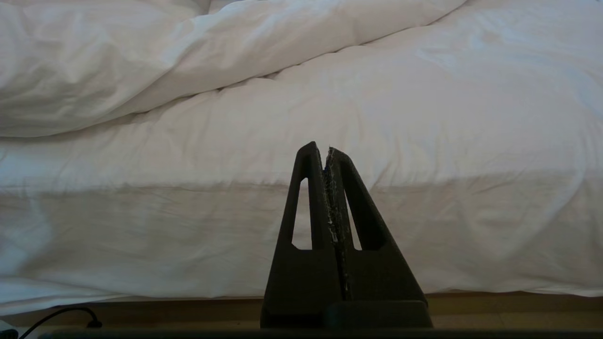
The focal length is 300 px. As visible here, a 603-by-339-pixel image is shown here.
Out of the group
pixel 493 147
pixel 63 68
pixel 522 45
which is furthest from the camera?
pixel 522 45

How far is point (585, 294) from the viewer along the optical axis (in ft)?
1.477

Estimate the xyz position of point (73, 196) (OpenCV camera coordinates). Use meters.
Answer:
(-0.274, 0.029, 0.367)

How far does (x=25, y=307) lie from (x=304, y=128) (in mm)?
511

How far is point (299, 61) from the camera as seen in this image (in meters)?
0.478

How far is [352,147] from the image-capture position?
1.196 feet

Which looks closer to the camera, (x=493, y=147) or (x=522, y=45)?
(x=493, y=147)

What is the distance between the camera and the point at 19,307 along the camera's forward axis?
47.3 centimetres

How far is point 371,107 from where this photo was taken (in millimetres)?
409

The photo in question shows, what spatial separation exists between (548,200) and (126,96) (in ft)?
1.704

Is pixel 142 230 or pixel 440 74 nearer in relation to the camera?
pixel 142 230

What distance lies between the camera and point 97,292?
466 millimetres

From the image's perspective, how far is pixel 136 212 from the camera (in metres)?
0.381

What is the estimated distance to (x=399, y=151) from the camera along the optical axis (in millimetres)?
361

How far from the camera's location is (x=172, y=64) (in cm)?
36.2

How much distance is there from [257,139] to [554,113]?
1.276ft

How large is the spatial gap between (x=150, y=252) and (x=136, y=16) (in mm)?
324

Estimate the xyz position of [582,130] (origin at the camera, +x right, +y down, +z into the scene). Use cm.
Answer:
(35.2, -5.4, 37.9)

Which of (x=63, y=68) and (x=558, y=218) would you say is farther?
(x=558, y=218)

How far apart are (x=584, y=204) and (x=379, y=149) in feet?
0.853

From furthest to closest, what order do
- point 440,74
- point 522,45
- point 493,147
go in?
point 522,45, point 440,74, point 493,147

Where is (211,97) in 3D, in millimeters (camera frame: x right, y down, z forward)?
(-120, -100, 407)

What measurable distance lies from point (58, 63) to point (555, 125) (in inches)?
23.20
